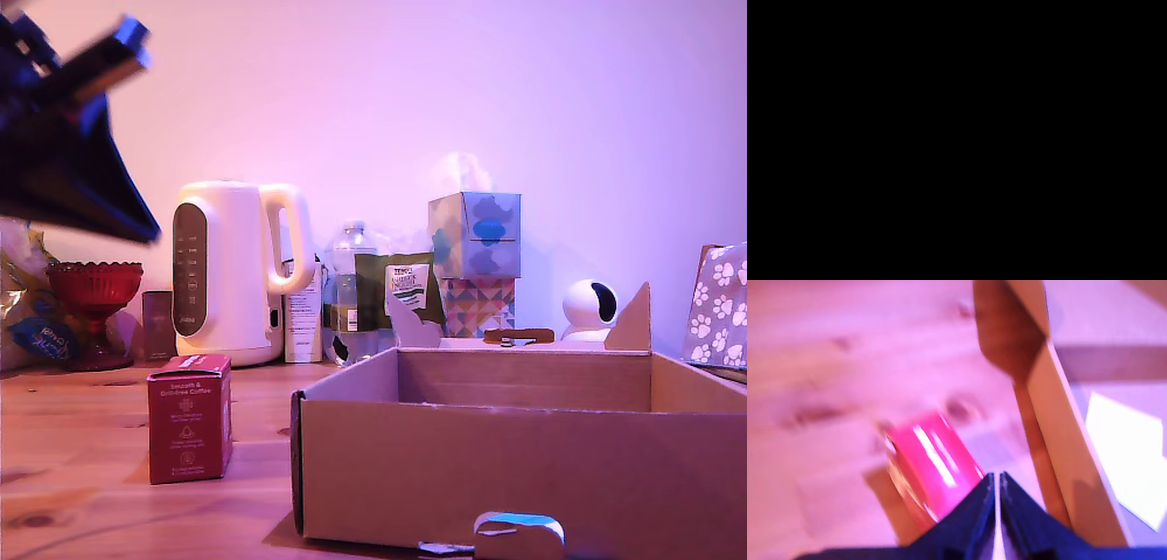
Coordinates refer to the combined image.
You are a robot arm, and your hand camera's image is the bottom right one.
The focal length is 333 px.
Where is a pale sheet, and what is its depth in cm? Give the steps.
Pixel: (1132, 462)
Edges: (1114, 401), (1163, 517)
Apparent size = sqrt((1163 - 1114)^2 + (517 - 401)^2) = 126 px
Actual size ≈ 12.6 cm
Distance from the camera = focal length * actual size / apparent size = 333 * 12.6 / 126 = 33.3 cm
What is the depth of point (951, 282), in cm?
44.5
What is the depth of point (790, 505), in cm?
24.7
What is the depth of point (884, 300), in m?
0.401
